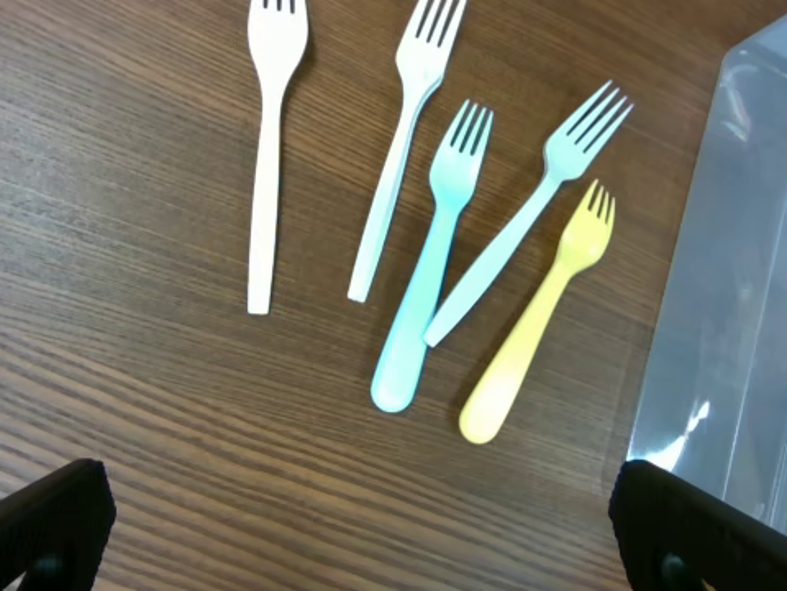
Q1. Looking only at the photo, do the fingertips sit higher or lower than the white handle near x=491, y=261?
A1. lower

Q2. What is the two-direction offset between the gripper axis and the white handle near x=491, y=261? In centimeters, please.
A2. right 6.4 / down 3.2

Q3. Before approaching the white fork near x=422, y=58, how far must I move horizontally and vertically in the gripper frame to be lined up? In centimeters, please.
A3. right 2.9 / up 6.2

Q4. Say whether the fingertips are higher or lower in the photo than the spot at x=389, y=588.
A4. higher

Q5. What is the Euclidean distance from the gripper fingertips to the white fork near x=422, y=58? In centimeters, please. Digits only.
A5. 23.9

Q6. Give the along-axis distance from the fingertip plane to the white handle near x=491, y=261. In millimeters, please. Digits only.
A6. 182

